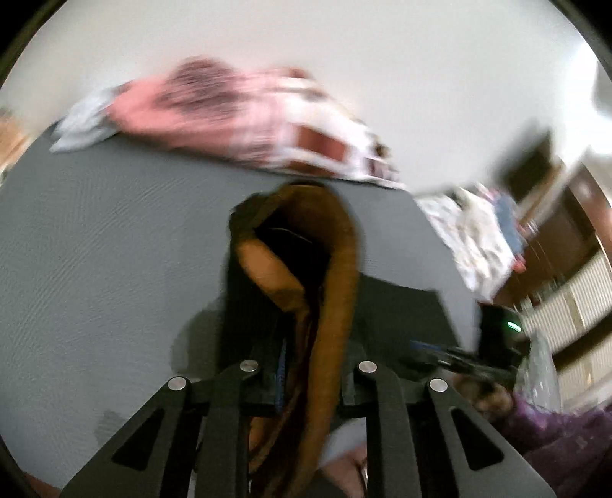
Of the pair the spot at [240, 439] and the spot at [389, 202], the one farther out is the spot at [389, 202].
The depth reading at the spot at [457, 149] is 81 cm.
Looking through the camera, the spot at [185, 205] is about 31 cm away.
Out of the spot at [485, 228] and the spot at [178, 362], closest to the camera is the spot at [178, 362].
